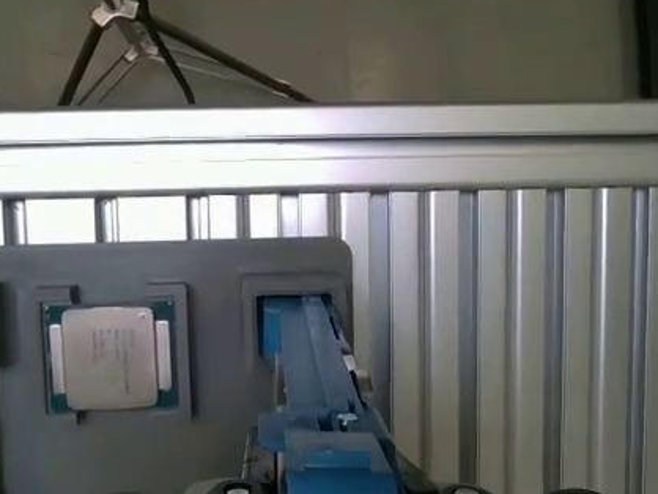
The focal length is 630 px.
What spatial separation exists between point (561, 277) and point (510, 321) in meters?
0.031

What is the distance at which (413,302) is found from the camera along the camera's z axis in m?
0.286

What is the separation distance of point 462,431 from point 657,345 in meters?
0.102

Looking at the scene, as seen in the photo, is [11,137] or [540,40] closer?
[11,137]

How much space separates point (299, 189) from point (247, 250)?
0.118ft

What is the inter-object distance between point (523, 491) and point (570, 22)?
104.3cm

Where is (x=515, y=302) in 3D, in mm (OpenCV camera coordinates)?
(85, 26, 294)

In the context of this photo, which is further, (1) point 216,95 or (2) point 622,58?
(2) point 622,58

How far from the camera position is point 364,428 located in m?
0.141

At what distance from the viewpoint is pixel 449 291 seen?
11.37 inches

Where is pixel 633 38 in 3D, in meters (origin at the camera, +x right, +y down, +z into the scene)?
(0.537, -0.369, 1.160)

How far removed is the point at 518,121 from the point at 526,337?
0.324 feet

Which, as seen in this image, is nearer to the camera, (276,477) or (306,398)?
(276,477)

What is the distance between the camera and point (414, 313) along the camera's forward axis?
286 millimetres

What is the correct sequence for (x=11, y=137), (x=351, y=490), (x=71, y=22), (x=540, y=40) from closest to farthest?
(x=351, y=490) → (x=11, y=137) → (x=71, y=22) → (x=540, y=40)

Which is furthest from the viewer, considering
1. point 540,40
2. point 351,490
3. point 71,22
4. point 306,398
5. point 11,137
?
point 540,40

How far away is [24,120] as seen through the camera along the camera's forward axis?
25.9cm

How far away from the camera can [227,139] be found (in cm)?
27.2

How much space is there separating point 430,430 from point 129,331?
0.142 meters

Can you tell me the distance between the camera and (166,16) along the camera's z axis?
1.039 metres

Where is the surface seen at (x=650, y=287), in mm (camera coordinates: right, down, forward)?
(150, 19, 305)

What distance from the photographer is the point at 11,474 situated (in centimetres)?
25.3

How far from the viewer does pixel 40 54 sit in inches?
39.94
